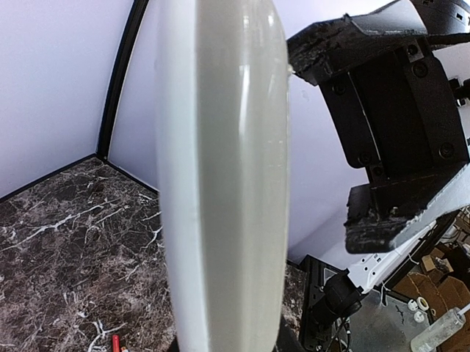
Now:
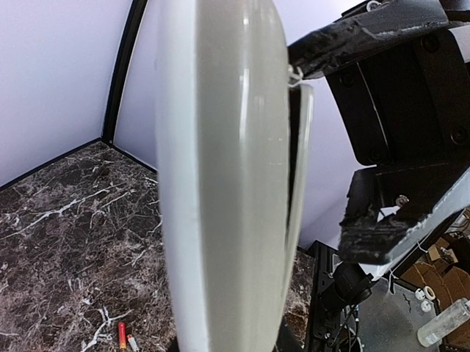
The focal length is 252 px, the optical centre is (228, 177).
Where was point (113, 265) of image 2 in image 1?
[107, 279]
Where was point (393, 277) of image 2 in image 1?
[385, 289]
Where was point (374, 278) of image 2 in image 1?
[364, 291]
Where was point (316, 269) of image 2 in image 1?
[308, 283]
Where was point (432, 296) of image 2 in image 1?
[426, 307]
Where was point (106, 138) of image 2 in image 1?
[101, 154]
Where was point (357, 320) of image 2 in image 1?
[348, 333]
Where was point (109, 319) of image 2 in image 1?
[104, 331]
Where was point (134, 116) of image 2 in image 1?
[128, 133]
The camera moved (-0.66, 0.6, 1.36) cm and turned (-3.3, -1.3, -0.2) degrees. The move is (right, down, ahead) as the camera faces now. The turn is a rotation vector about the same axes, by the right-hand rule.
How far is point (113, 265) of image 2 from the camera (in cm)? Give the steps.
Same point in image 1: (107, 279)
Lens distortion: too large to triangulate
Estimated depth: about 40.2 cm
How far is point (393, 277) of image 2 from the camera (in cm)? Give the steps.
Same point in image 1: (385, 289)
Lens distortion: too large to triangulate
Estimated depth: about 62.6 cm
